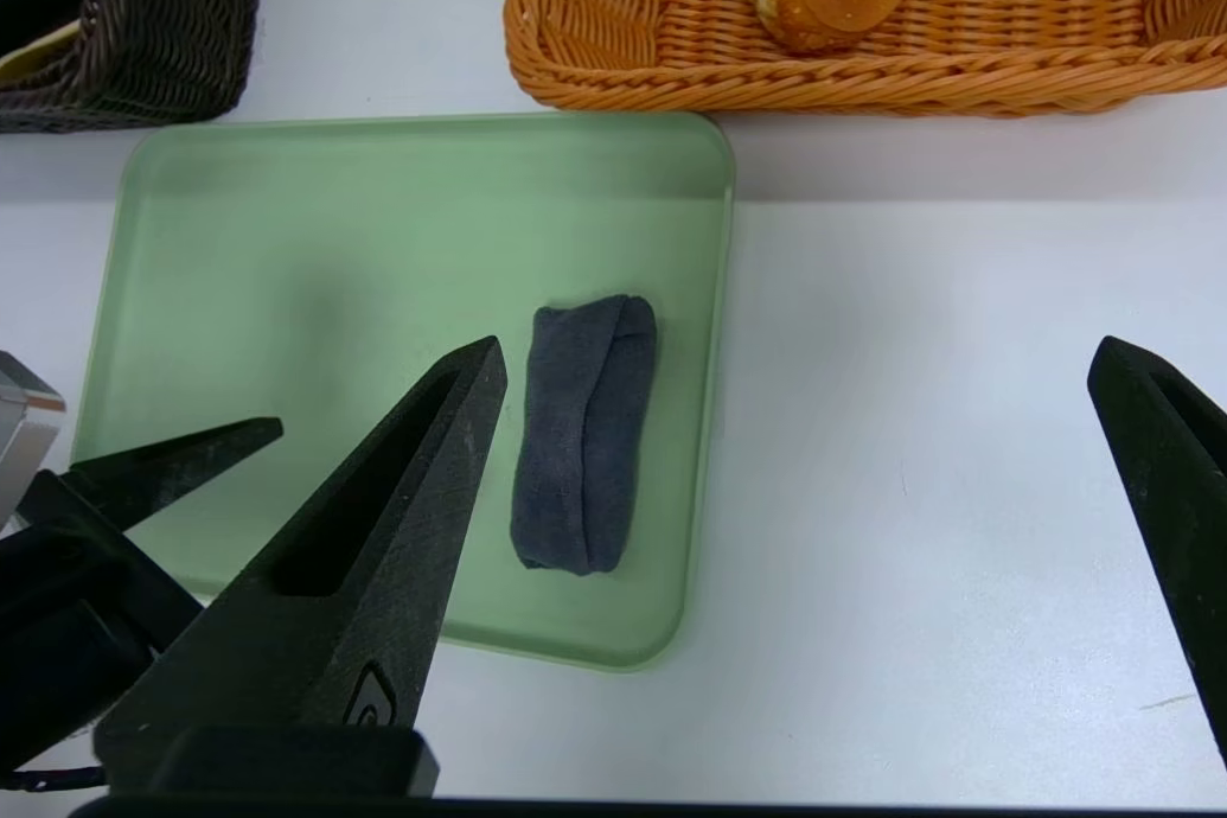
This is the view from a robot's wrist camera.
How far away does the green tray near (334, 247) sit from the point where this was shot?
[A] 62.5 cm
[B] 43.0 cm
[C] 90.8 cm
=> B
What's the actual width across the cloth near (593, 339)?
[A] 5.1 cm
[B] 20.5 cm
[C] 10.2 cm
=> A
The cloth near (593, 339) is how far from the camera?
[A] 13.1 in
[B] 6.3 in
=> A
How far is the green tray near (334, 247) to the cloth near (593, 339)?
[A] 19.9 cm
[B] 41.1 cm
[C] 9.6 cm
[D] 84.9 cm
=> A
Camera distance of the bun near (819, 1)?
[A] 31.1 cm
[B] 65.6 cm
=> A
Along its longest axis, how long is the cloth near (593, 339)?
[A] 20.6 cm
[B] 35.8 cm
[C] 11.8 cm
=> C
